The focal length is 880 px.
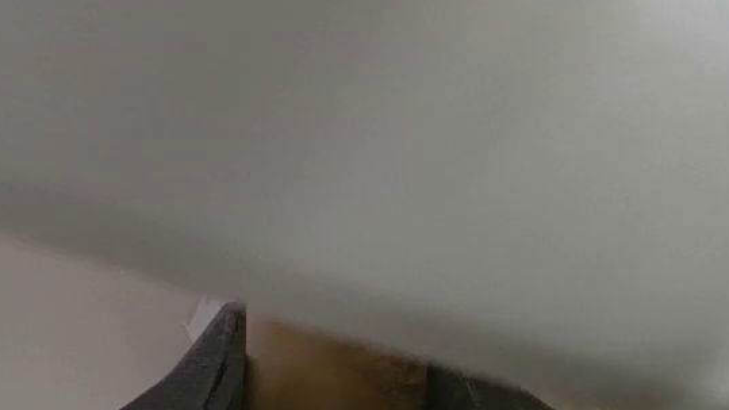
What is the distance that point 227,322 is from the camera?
126 mm

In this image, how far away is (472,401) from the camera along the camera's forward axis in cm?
9.9

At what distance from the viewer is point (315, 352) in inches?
4.39

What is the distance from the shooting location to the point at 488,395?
9.9cm

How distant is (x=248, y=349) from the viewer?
0.388 ft

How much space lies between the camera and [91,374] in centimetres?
22.0

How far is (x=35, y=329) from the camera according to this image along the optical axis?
0.219 meters

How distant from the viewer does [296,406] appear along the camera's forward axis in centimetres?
10.0

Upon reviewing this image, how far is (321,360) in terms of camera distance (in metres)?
0.111
